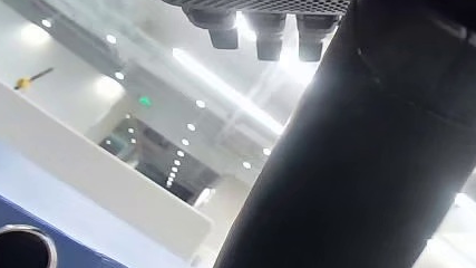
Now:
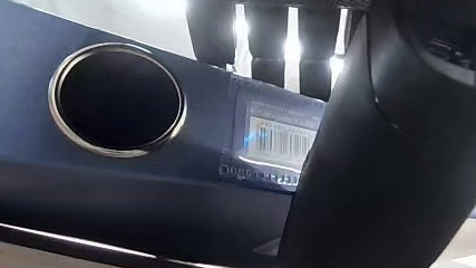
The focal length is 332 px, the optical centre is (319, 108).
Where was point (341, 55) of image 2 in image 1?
hidden
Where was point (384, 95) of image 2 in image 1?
on the gripper
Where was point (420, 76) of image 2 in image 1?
on the gripper
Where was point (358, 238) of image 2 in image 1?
on the gripper
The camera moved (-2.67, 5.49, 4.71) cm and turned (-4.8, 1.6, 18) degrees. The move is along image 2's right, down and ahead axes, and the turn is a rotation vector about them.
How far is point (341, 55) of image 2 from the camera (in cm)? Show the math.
Same point in image 1: hidden, so can't triangulate
Depth: about 13.2 cm
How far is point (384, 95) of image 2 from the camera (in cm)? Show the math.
Same point in image 1: it moves with the camera, so can't triangulate
Depth: about 4.9 cm
